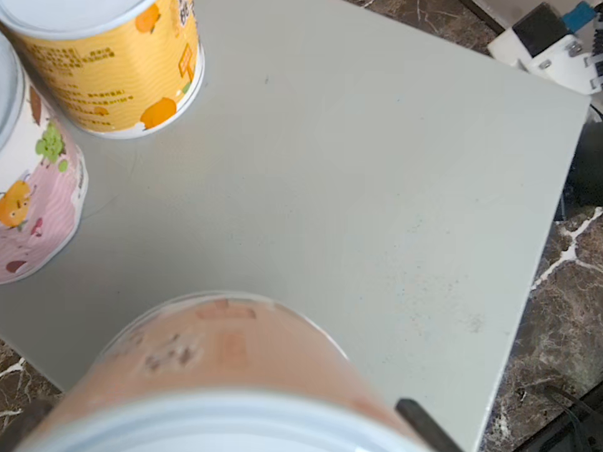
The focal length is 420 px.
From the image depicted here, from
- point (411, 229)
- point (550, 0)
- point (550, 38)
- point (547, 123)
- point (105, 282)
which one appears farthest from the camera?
point (550, 0)

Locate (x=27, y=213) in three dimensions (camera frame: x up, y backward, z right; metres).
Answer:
(0.004, -0.131, -0.096)

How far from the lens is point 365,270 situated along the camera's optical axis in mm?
168

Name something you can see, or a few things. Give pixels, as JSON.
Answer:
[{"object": "orange tin", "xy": [229, 353]}]

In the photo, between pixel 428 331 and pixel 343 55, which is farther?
pixel 343 55

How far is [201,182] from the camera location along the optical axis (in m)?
0.174

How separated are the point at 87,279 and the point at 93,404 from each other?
10.9 cm

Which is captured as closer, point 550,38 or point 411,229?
point 411,229

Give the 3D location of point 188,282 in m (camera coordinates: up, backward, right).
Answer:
(-0.021, -0.160, -0.045)

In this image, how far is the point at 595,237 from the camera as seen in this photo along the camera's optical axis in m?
0.586

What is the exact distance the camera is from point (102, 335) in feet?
0.489

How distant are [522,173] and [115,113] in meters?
0.168

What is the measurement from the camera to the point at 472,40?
2.218 feet

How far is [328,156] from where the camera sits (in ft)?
0.602

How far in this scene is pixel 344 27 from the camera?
0.208 m

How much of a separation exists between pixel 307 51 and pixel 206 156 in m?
0.071

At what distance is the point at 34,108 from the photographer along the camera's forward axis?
12.1 cm

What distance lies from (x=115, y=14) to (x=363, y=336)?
136 mm
